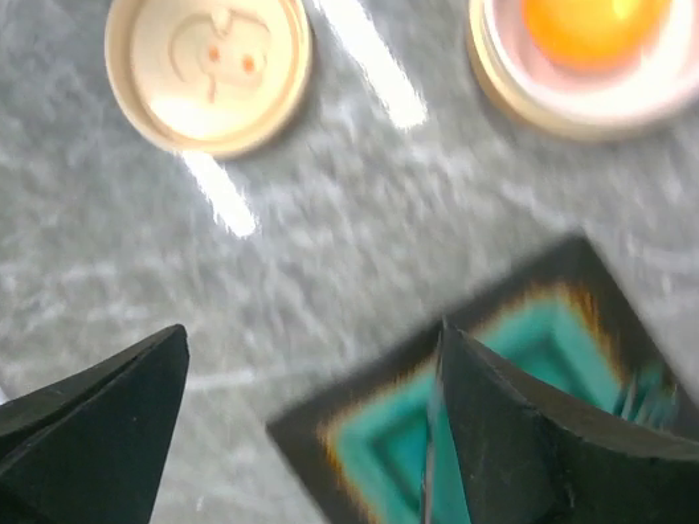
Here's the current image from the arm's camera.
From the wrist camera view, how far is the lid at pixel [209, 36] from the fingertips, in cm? 22.1 centimetres
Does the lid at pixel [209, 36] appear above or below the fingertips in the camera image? above
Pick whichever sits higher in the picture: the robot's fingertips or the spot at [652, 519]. the robot's fingertips
